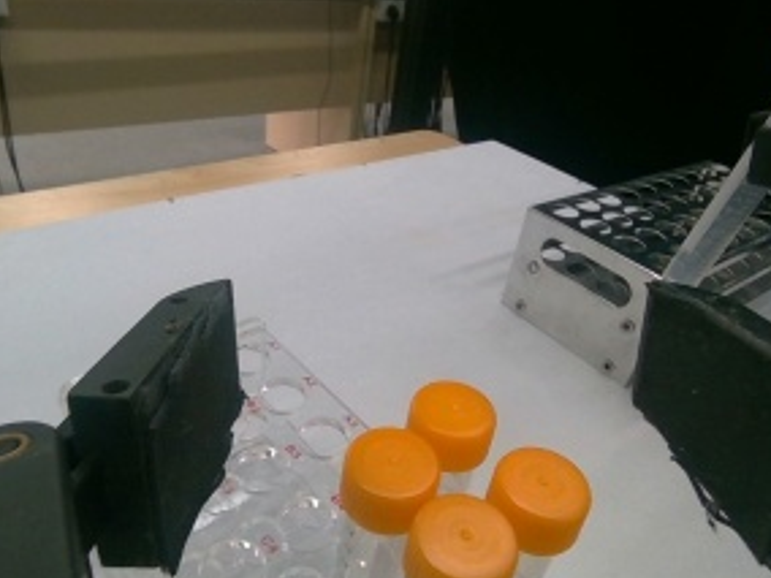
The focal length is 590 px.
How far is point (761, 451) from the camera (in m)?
0.073
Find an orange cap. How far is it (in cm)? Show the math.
Position in the image: (538, 487)
Endpoints: (512, 451), (572, 541)
Apparent size = sqrt((572 - 512)^2 + (541 - 451)^2) = 108 px
Physical size: about 2.2 cm
Depth = focal length * physical size / apparent size = 590 * 2.2 / 108 = 12.0 cm
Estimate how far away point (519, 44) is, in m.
1.377
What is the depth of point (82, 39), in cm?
139.5
